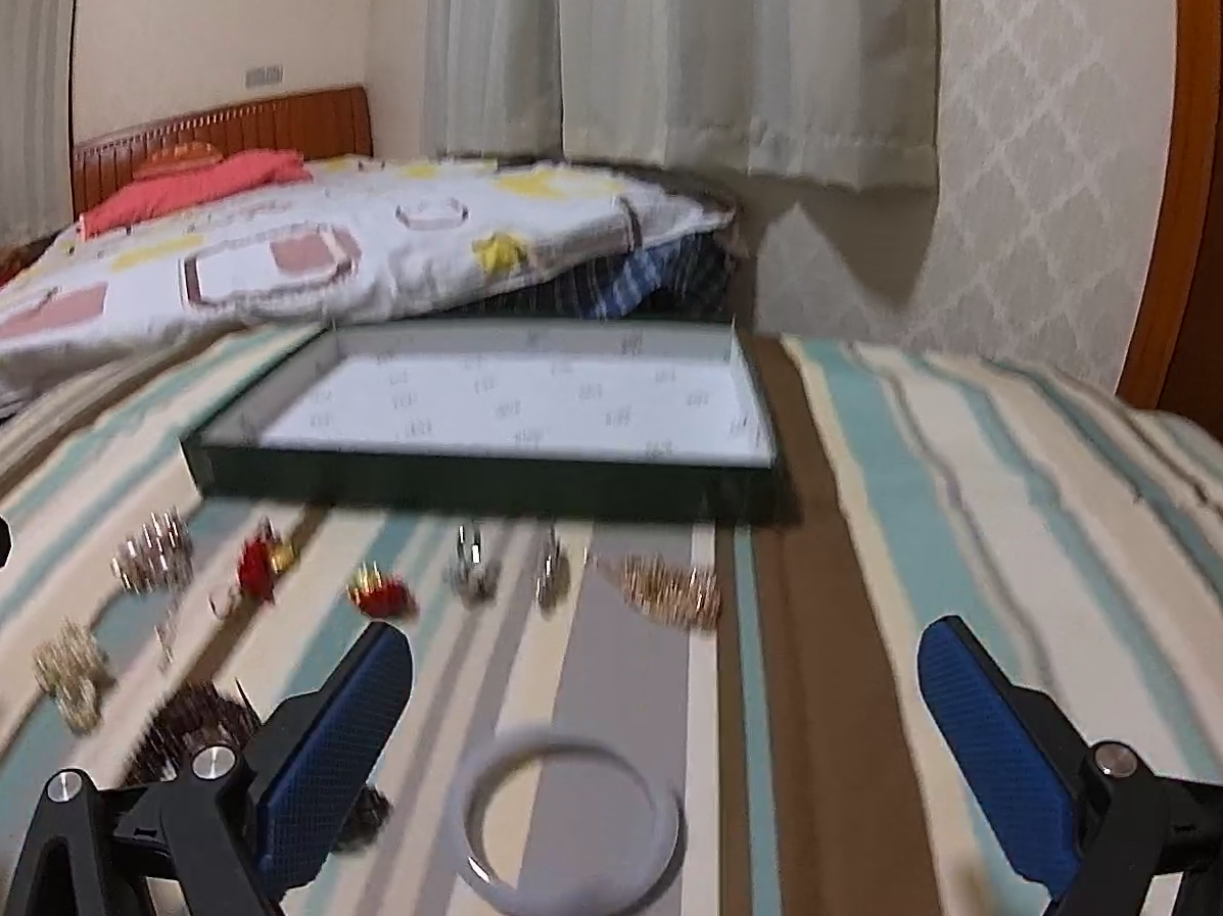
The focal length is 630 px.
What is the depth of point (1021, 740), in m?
0.070
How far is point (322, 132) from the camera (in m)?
2.196
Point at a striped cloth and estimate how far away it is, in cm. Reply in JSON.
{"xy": [846, 910], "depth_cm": 13.8}
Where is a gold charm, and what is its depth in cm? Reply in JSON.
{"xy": [681, 596], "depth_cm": 25.3}
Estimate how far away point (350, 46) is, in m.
2.155
